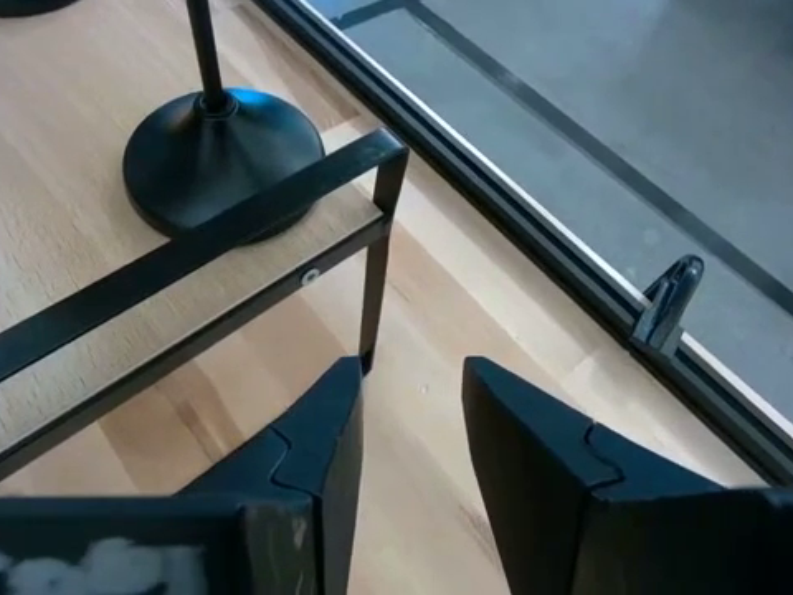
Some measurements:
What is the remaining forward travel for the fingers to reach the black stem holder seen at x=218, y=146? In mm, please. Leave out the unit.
81

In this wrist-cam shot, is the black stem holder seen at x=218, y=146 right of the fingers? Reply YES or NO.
NO

